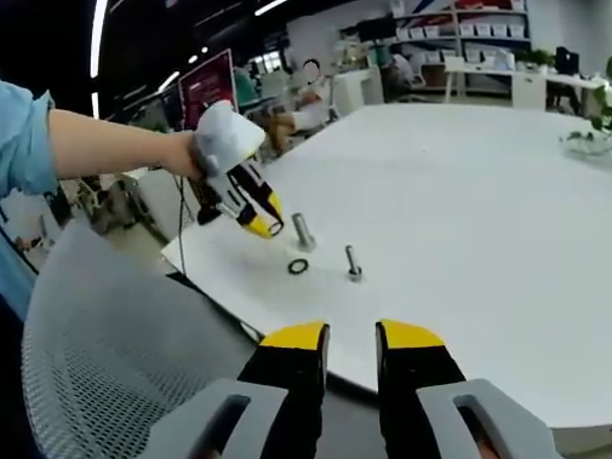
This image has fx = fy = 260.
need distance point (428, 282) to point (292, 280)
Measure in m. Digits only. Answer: 0.204
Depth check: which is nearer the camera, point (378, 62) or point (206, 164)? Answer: point (206, 164)
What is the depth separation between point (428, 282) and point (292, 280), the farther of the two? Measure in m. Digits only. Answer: 0.085
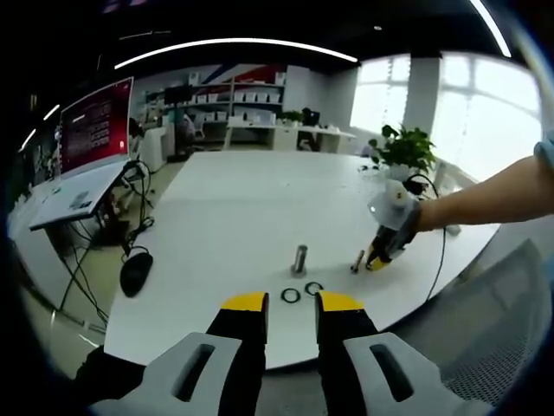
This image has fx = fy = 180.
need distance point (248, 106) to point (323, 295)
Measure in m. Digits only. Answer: 5.575
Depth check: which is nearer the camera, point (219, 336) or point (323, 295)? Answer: point (219, 336)
